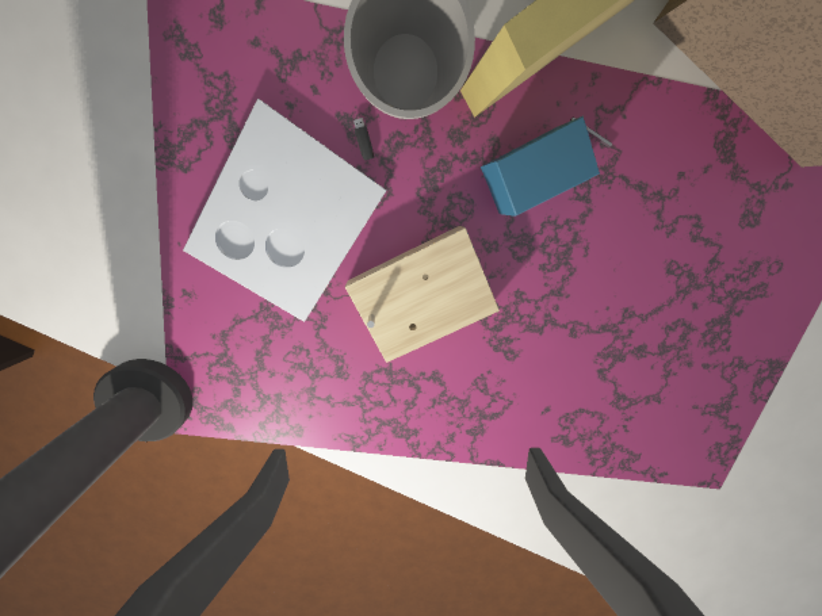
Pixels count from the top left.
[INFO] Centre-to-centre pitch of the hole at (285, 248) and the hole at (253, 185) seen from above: 5.9 centimeters
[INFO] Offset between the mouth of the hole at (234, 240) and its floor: 0.6 centimeters
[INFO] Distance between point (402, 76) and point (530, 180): 13.7 centimeters
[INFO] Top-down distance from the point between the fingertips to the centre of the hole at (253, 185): 17.1 centimeters
